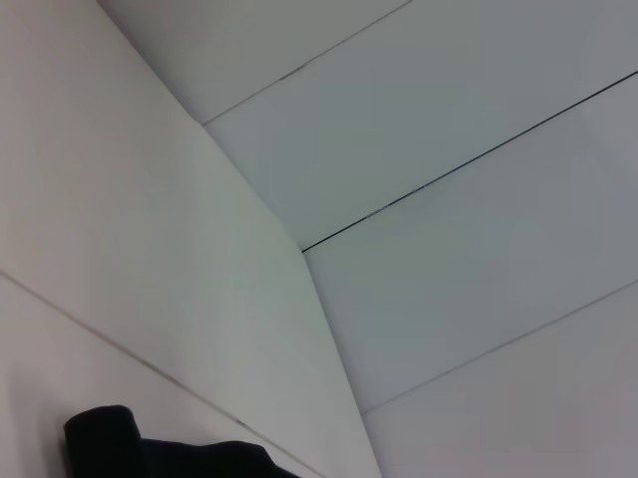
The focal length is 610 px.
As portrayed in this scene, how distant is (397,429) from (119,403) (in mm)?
692

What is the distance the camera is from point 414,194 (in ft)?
3.967

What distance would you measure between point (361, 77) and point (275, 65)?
0.147m

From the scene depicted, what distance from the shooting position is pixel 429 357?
41.13 inches

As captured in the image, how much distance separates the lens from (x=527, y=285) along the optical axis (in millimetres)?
1025

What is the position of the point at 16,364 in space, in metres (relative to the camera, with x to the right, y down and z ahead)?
(-0.162, 0.067, 0.335)

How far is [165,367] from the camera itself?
488 mm

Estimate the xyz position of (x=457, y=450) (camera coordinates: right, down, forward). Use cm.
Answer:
(22.5, 32.5, 95.3)

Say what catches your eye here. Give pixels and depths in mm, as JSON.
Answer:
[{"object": "black shirt", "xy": [111, 442], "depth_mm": 339}]

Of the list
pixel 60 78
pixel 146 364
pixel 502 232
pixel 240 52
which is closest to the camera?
pixel 146 364

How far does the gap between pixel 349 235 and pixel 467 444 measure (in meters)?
0.467

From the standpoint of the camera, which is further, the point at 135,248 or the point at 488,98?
the point at 488,98

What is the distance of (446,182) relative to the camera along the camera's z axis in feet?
3.895

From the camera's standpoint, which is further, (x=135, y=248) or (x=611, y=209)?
(x=611, y=209)

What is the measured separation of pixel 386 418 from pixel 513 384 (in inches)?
8.48

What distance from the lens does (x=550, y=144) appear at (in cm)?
112.4

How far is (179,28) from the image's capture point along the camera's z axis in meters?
0.861

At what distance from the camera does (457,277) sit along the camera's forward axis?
108.9cm
